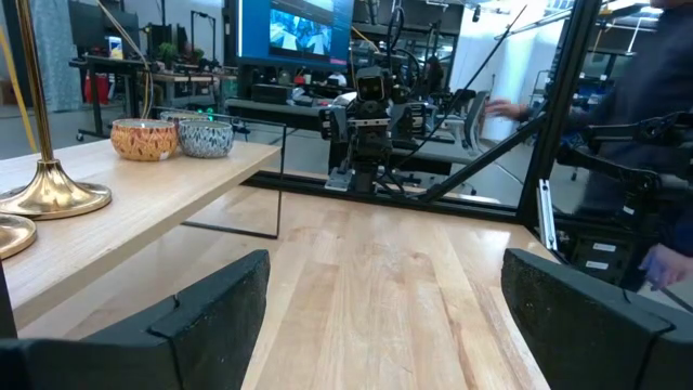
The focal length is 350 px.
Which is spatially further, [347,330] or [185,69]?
[185,69]

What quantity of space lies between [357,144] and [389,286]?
13.55 inches

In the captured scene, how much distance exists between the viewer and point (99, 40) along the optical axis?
11.748 ft

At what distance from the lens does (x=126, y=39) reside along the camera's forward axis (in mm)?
3575

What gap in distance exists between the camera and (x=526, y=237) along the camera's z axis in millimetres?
693

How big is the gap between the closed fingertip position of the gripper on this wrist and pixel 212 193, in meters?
0.248

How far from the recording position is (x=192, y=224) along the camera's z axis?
1.865ft

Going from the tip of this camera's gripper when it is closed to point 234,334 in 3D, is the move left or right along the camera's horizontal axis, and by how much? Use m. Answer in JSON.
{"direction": "left", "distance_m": 0.037}

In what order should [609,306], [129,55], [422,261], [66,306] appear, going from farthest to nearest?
[129,55] > [422,261] > [66,306] > [609,306]

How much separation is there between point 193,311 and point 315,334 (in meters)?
0.319

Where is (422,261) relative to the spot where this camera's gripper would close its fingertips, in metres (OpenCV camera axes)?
(0.104, 0.079, 0.435)

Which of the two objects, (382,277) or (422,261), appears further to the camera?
(422,261)

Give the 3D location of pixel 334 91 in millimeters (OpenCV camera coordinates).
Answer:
(-55, -383, 1254)

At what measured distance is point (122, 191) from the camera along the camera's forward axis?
0.926ft

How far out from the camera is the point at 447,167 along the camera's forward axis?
1065mm

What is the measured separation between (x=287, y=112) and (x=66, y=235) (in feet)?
3.014

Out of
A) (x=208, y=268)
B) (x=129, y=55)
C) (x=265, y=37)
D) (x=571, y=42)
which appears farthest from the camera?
(x=129, y=55)

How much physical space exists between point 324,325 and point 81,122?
4.819 metres

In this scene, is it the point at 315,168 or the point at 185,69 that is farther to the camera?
the point at 185,69

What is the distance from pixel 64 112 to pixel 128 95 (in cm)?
83.6

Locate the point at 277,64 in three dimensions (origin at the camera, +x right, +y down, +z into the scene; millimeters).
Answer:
(-235, -440, 1147)

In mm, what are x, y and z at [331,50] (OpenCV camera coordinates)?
(-72, -609, 1437)

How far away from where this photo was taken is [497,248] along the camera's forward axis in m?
0.630

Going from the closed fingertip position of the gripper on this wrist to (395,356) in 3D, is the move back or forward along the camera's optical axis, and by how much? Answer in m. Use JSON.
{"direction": "forward", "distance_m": 0.238}

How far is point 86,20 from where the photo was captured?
349.6 cm

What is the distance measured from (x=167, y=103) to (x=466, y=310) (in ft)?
13.979

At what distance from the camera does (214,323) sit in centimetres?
7.3
